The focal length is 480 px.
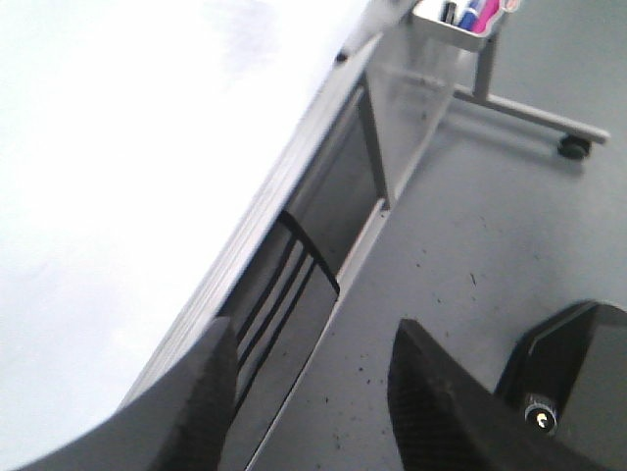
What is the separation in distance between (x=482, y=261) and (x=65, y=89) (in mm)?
1012

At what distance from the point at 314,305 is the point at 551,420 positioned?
0.497 meters

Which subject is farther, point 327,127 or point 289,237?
point 289,237

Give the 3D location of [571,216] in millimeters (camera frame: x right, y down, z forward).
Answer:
(584, 1, 1105)

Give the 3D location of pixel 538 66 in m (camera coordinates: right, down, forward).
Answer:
(0.579, -0.386, 1.260)

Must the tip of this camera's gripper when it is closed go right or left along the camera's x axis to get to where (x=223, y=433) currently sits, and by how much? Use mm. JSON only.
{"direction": "left", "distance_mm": 19}

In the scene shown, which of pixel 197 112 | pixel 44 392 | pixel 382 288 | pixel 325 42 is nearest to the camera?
pixel 44 392

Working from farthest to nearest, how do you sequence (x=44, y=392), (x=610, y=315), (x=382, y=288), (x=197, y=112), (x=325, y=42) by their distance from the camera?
1. (x=382, y=288)
2. (x=610, y=315)
3. (x=325, y=42)
4. (x=197, y=112)
5. (x=44, y=392)

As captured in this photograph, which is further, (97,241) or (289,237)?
(289,237)

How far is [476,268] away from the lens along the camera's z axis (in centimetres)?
110.3

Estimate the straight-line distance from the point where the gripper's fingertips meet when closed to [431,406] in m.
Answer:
0.037

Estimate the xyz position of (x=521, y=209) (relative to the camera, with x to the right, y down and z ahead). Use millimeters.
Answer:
(484, -15, 1133)

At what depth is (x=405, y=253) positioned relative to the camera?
3.770 ft

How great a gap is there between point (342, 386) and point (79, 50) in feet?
3.100

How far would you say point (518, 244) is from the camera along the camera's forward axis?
1104mm

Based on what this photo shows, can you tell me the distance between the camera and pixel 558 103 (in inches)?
47.70

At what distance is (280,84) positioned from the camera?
1.032ft

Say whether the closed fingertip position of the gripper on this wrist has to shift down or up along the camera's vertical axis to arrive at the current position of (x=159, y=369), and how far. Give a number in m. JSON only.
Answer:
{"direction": "down", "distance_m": 0.056}

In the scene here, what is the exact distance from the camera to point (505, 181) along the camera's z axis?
1.167 meters

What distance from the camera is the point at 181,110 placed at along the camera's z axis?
281 mm

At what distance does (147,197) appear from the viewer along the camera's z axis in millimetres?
274

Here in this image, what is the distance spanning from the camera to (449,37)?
1.693 ft

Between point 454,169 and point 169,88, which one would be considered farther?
point 454,169

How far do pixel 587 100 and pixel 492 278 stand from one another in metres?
0.515

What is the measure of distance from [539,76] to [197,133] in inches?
47.20

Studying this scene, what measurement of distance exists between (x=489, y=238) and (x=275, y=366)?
73.4cm

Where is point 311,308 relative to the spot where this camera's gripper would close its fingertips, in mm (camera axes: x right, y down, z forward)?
(-4, 79, 467)
